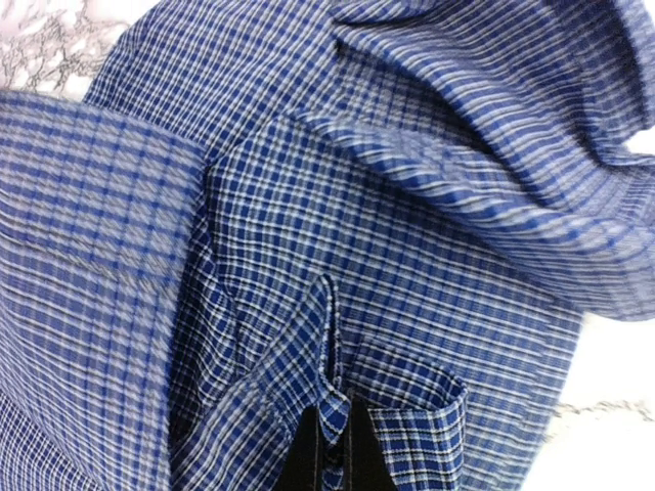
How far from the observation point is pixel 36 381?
94 mm

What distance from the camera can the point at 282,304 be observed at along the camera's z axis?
135 millimetres

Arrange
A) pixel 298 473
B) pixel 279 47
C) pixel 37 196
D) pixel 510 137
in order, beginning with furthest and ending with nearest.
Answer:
pixel 279 47 > pixel 510 137 > pixel 37 196 > pixel 298 473

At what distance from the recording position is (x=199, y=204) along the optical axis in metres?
0.135

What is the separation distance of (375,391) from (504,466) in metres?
0.078

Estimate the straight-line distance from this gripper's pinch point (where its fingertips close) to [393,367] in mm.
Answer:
42

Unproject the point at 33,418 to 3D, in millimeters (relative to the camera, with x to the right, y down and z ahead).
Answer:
(-125, 77, 105)

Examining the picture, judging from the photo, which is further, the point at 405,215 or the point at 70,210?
the point at 405,215

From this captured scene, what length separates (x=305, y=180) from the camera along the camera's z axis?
14.0 centimetres

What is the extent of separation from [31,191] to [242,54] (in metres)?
0.111

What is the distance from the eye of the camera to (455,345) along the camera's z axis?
5.33 inches

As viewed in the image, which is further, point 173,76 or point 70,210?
point 173,76

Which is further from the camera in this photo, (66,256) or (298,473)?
(66,256)

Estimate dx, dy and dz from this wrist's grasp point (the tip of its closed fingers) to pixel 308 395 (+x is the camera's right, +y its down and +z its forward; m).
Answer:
(-0.004, -0.004, 0.010)

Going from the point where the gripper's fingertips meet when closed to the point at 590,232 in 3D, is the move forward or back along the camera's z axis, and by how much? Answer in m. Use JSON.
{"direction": "back", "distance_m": 0.019}

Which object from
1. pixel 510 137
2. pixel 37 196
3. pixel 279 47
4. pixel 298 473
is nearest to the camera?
pixel 298 473

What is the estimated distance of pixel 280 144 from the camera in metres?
0.136

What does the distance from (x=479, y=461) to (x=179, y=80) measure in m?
0.229

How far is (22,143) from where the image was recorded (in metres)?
0.087

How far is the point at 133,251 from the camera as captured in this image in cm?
10.0

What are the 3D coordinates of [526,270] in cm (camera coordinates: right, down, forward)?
(7.4, 1.0, 11.1)

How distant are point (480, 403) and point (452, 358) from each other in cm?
2.5

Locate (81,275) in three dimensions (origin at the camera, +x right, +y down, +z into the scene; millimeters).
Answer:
(-76, 10, 94)

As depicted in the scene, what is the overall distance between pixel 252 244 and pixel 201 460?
88 mm

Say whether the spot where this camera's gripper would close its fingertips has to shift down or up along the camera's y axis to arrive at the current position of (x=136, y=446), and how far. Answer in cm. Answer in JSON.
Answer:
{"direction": "down", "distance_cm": 1.8}

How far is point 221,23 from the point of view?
0.148 meters

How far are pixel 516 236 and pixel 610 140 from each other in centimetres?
10.6
